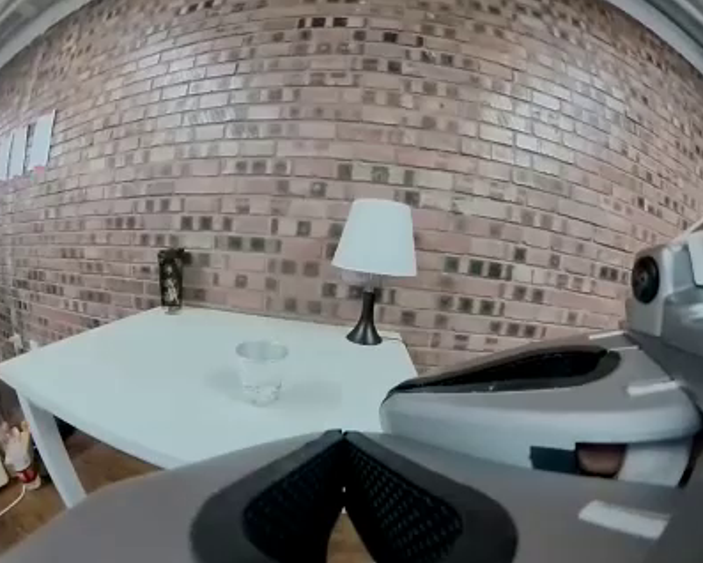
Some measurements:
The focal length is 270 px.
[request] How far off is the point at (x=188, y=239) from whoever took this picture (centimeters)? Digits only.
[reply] 83.1
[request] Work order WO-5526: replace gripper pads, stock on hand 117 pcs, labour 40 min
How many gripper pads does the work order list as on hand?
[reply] The work order lists 117 pcs on hand.
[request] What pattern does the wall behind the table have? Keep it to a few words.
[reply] Brick, with scattered dark bricks
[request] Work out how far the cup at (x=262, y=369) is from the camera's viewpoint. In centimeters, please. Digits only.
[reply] 34.5
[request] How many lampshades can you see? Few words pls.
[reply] Just one
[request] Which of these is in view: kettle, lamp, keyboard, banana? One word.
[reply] Lamp
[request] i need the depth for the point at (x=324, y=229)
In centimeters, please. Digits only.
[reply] 81.2
